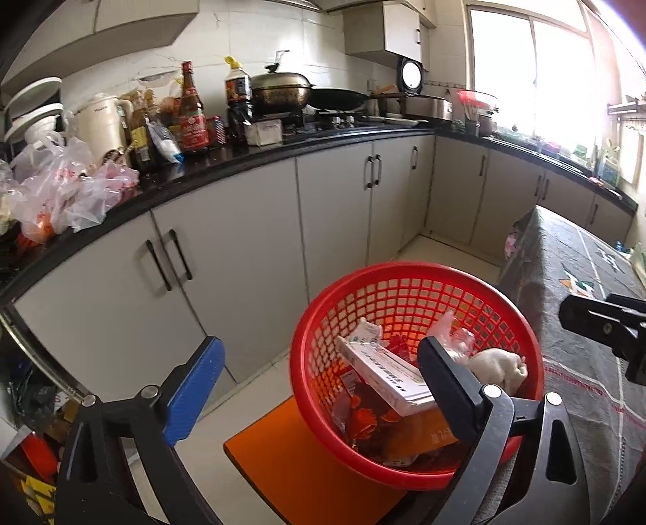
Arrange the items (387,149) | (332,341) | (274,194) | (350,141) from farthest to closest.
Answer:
(387,149) > (350,141) > (274,194) > (332,341)

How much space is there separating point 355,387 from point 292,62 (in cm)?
139.2

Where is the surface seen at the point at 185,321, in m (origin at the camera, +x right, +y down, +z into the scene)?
(-0.343, 0.132, 0.549)

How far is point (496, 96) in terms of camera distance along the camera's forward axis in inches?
46.52

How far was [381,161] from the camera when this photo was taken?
91.6 cm

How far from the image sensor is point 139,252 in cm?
40.1

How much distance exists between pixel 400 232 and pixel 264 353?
975mm

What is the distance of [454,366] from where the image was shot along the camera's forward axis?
0.081m

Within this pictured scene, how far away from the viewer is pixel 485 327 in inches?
7.96

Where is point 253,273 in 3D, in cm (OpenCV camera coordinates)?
(-18.7, 1.3, 66.9)

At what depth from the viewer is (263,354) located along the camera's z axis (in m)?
0.852

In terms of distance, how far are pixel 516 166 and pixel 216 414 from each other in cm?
189.7

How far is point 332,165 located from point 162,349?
28.42 inches

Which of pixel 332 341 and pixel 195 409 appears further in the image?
pixel 332 341

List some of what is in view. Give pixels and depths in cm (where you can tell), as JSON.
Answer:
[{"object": "red mesh basket", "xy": [404, 279]}, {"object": "white carton", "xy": [388, 374], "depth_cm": 17.0}, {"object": "grey patterned cloth", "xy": [573, 283]}, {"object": "orange stool", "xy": [291, 460], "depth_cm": 23.4}, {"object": "crumpled white wad", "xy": [499, 364], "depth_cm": 13.7}, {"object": "black counter", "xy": [242, 162], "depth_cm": 49.8}]

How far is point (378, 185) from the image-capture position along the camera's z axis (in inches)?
38.57

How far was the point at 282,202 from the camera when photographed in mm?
644

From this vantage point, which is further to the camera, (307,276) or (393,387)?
(307,276)
